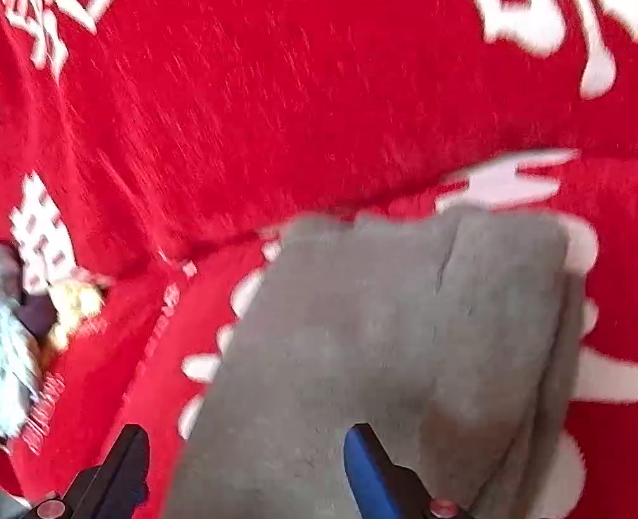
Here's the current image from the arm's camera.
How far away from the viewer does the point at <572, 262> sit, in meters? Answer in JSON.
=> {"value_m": 0.199}
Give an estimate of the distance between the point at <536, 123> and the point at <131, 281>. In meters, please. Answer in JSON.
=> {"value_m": 0.715}
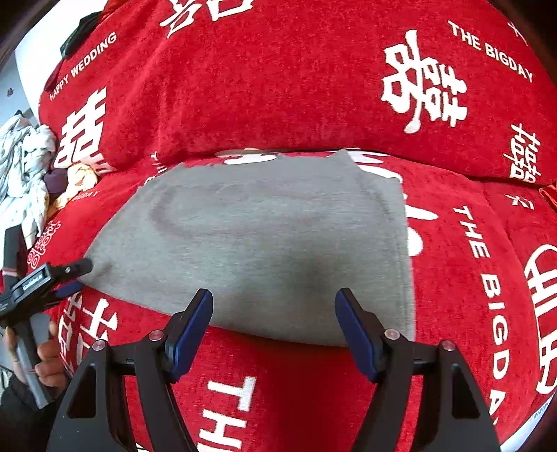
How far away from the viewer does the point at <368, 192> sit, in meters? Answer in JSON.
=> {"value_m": 0.254}
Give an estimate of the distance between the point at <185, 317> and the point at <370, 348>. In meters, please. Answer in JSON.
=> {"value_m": 0.078}
